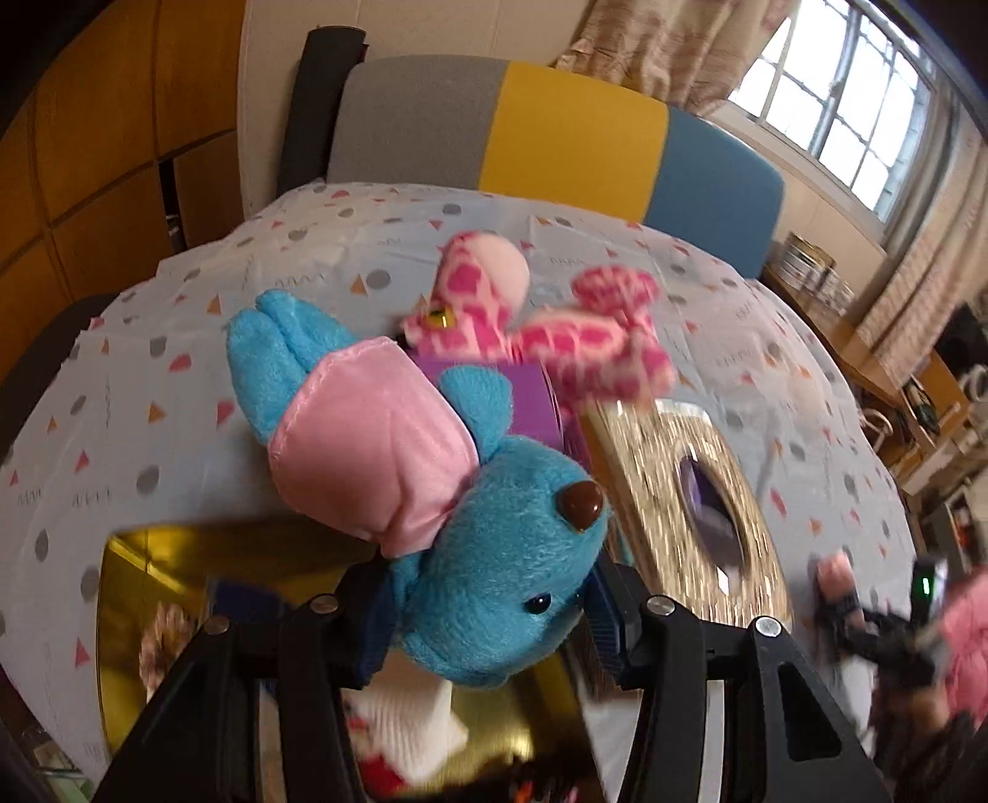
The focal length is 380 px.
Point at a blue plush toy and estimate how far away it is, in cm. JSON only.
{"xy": [492, 525], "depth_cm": 8.5}
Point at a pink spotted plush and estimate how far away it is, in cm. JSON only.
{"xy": [605, 361], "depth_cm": 23.5}
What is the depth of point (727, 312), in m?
0.504
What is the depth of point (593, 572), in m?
0.090
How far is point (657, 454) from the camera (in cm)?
19.1
